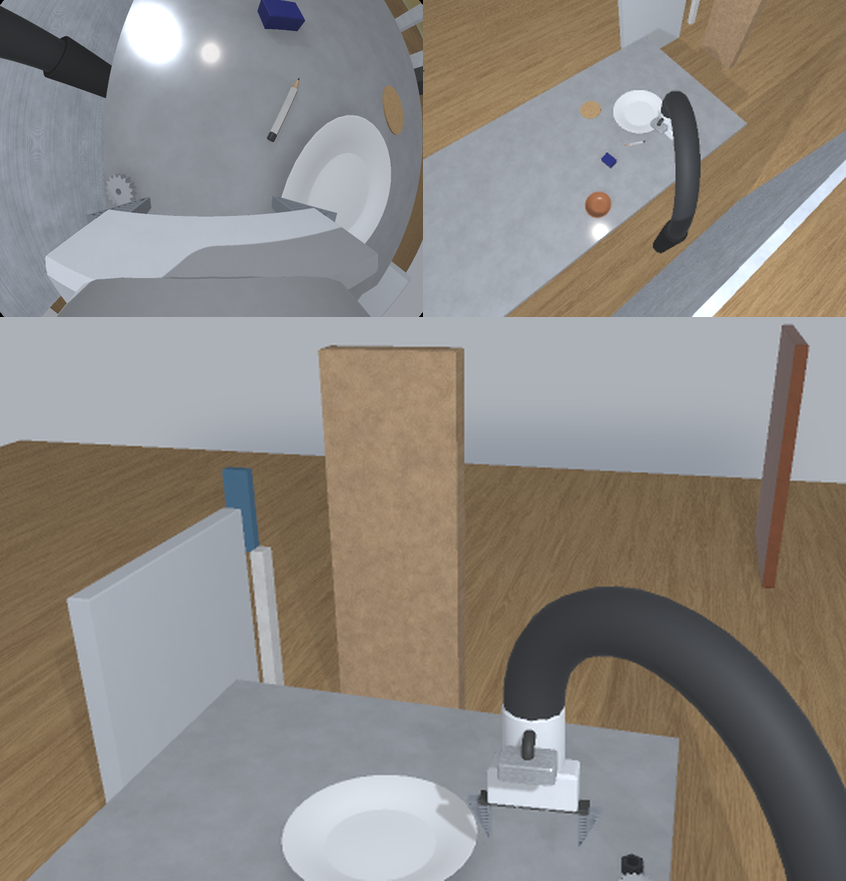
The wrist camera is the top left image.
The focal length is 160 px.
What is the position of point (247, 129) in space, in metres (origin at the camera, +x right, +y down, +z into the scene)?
(0.041, -0.034, 0.185)

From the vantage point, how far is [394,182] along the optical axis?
185mm

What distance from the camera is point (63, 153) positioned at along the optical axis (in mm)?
327

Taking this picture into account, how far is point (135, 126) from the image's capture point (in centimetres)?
18.8

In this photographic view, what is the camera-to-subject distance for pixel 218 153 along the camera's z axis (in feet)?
0.621

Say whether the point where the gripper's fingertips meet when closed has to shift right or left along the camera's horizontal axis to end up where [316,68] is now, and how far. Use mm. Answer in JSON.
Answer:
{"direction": "right", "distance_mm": 150}

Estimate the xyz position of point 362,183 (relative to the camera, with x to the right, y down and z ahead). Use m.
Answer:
(0.247, 0.042, 0.184)

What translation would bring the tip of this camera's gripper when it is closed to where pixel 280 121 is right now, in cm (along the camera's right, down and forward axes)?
(8.0, -7.9, 4.8)

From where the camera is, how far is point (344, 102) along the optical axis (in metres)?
0.176

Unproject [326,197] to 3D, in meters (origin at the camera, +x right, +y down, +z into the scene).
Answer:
(0.163, 0.055, 0.187)

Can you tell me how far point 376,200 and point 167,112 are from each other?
1.223ft

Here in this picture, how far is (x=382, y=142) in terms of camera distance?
6.22 inches

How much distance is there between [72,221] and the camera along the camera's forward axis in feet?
1.136

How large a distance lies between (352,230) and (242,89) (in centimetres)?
29.8

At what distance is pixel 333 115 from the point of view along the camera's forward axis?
0.589 feet

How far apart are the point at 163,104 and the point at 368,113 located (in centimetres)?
32.1

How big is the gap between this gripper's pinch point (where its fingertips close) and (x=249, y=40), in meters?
0.205

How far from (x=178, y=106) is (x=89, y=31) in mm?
518

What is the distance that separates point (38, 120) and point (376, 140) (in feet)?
2.248

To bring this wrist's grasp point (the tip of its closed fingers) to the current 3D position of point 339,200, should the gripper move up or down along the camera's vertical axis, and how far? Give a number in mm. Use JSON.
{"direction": "down", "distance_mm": 27}

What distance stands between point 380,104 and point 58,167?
2.489 feet

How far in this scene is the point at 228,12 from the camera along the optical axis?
6.62 inches
